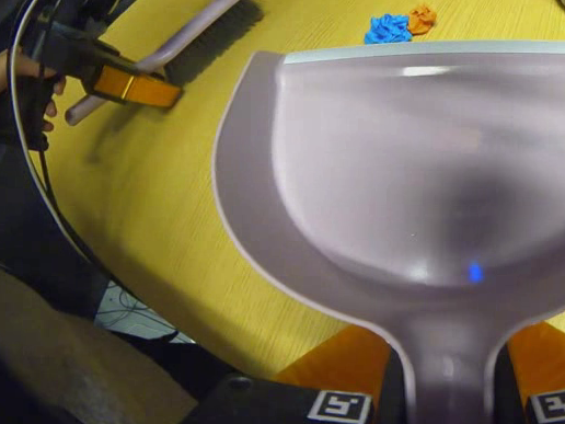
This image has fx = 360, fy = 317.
Report the depth value at the spot at (481, 70). Use millimeters. 136 millimetres.
If I'm looking through this camera, how far away is the dustpan at (444, 167)? Use millimeters. 154 millimetres.
I'd like the distance from the camera to the spot at (404, 213). Use millimeters. 160 millimetres.
Looking at this photo, would you say the spot at (494, 307) is nearer to the camera than the spot at (209, 240)? Yes.
Which is at a greater distance from the camera, the spot at (355, 171) or the spot at (207, 191)? The spot at (207, 191).
At what distance from the camera does the spot at (296, 255) appear? Use millimeters. 162 millimetres.
